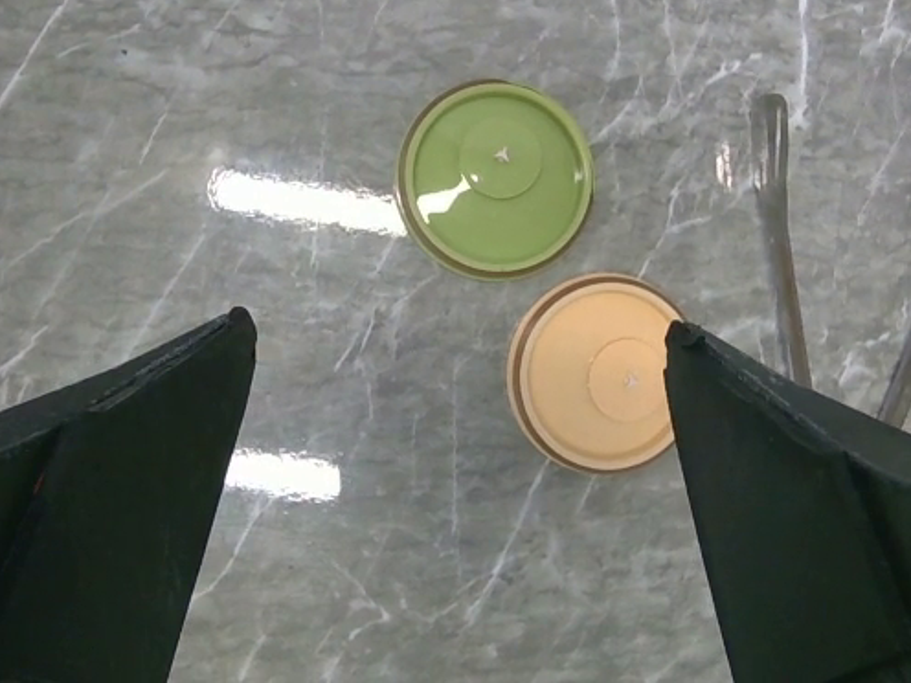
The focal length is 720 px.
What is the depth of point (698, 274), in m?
0.43
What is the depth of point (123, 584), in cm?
9.7
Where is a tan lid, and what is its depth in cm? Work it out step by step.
Position in the image: (584, 379)
Endpoints: (586, 470), (598, 274)
Apparent size = √((598 - 586)² + (470 - 274)²) = 196 px
Real size ≈ 11.0 cm
Distance = focal length · real size / apparent size = 720 · 11.0 / 196 = 40.4 cm
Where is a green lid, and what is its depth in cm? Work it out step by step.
Position in the image: (494, 186)
Endpoints: (397, 179), (592, 179)
Apparent size = 592 - 397 = 195 px
Real size ≈ 10.9 cm
Distance = focal length · real size / apparent size = 720 · 10.9 / 195 = 40.2 cm
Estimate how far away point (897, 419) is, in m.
0.45
